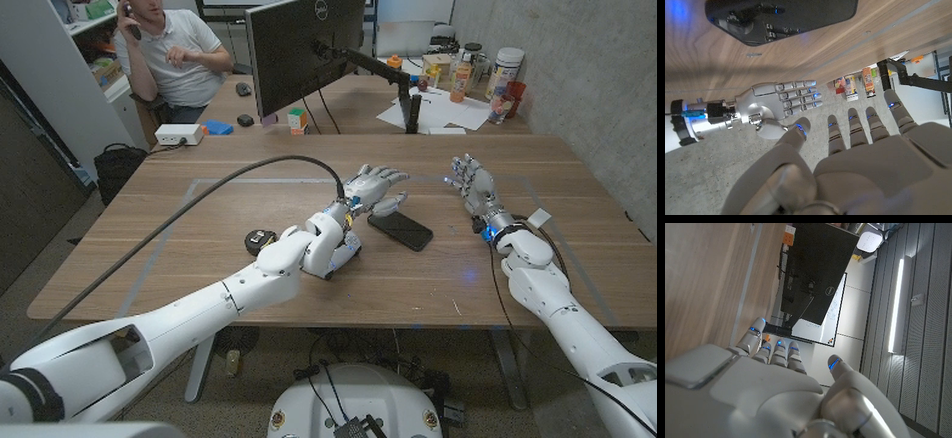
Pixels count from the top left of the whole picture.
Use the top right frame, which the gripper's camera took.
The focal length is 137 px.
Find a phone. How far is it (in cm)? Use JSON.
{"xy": [782, 15], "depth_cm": 17.3}
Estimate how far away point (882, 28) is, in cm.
28.4
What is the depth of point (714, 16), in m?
0.151
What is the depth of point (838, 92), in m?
1.131
